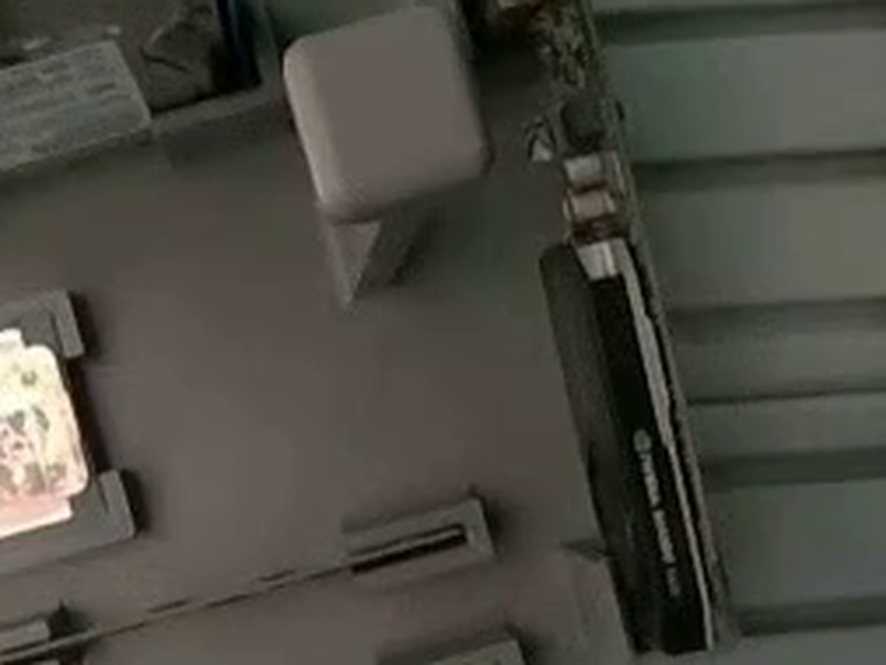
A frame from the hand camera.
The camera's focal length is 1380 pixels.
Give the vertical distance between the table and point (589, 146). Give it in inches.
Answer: It's 3.0 inches up.
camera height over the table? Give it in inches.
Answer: It's 14.4 inches up.
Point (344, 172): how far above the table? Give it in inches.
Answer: It's 5.7 inches up.
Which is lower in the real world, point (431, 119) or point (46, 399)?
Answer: It's point (46, 399).
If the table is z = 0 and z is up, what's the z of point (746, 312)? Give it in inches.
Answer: Its height is 0.0 inches.
